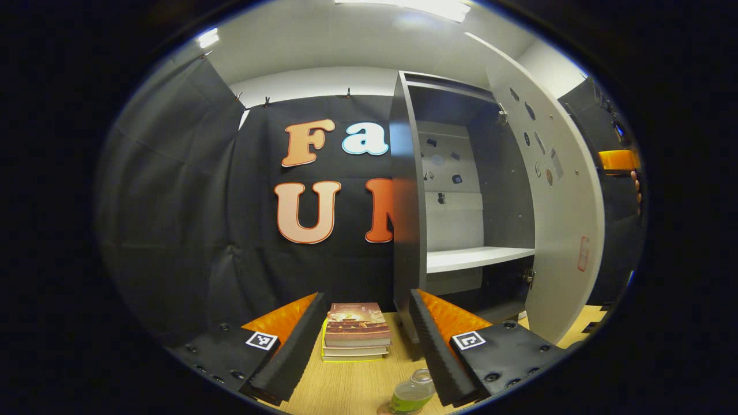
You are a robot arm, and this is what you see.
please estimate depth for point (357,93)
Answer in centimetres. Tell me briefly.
Roughly 68.7 centimetres.

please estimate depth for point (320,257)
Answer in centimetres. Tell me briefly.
Roughly 58.5 centimetres.

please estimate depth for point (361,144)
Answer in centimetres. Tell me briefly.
Roughly 63.3 centimetres.

